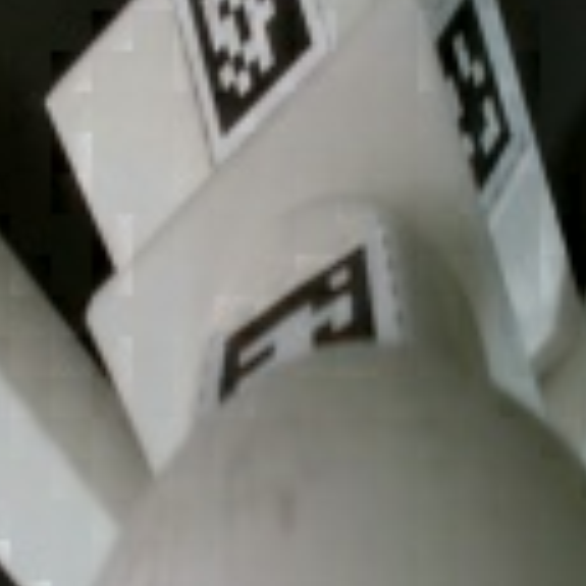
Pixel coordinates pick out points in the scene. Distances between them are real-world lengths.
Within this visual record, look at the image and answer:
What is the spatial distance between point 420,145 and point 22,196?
0.329 ft

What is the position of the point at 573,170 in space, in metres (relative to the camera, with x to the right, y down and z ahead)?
(0.063, -0.016, 0.183)

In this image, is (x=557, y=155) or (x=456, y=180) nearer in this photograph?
(x=456, y=180)

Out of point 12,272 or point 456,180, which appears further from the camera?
point 12,272

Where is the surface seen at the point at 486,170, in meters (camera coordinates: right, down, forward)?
(0.040, -0.014, 0.166)

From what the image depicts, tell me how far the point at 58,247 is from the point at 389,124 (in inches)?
3.60

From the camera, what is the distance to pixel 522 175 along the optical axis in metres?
0.17

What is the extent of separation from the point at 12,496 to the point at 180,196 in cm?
5.1

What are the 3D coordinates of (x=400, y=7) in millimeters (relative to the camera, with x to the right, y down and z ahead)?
(17, -25, 129)

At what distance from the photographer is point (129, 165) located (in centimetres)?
15.5

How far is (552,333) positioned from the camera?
17.4cm

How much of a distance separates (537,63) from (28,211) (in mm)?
117

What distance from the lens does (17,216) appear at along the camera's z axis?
188mm

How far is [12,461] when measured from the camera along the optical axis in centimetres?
16.5

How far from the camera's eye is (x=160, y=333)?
14.1cm

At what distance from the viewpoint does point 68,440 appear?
16.8 centimetres

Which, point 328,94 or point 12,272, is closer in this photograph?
point 328,94

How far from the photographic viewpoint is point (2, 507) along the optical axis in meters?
0.17

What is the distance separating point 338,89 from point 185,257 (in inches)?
1.22

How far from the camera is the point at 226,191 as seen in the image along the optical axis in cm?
13.7
